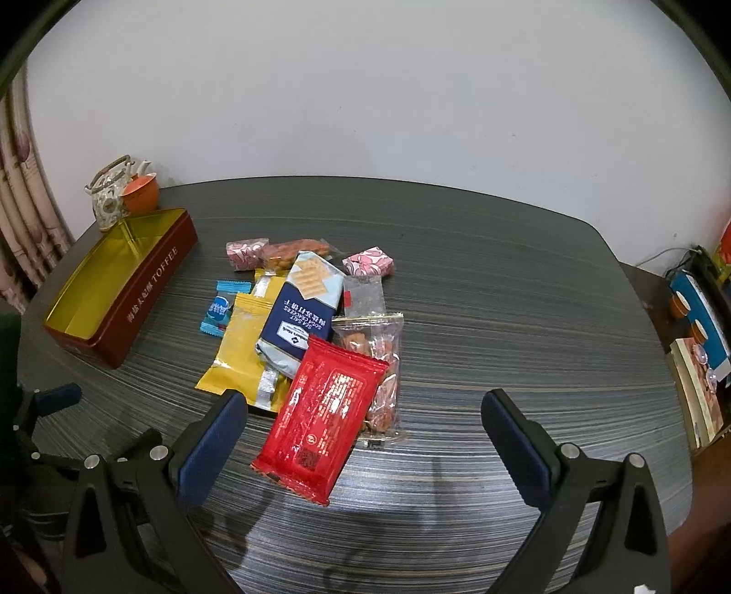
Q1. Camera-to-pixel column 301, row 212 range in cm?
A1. 39.3

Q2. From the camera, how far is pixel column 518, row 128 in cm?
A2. 34.6

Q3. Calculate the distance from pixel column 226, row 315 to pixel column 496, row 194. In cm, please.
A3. 48.8

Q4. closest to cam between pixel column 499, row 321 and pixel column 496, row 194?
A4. pixel column 499, row 321

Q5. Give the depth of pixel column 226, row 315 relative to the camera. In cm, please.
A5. 23.9

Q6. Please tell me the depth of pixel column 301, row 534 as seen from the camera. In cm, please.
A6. 14.4

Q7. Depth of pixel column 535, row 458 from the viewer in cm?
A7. 6.1

